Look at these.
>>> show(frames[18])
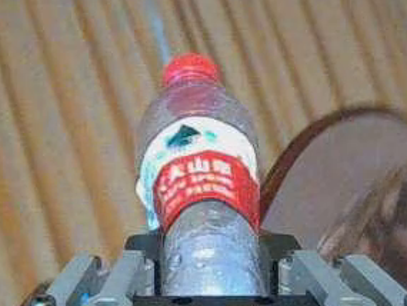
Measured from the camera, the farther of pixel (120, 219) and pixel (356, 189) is pixel (120, 219).
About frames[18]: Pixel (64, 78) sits 2.17 m from the camera.
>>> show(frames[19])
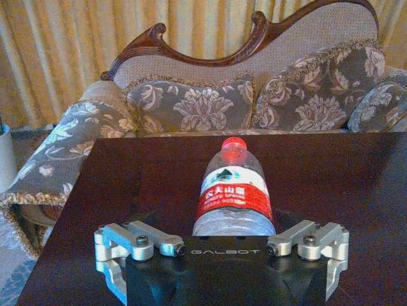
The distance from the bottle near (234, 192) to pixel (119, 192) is 0.16 m.
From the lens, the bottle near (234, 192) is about 0.20 m away.
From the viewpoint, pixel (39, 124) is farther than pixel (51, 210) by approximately 1.28 m.
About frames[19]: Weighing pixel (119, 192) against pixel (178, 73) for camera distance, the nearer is pixel (119, 192).
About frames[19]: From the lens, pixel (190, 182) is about 0.32 m away.
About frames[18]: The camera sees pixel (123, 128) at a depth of 2.20 m.
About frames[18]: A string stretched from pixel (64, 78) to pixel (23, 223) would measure 0.58 m.
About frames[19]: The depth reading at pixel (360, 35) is 1.47 m.
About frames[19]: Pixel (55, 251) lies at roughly 0.23 m from the camera.
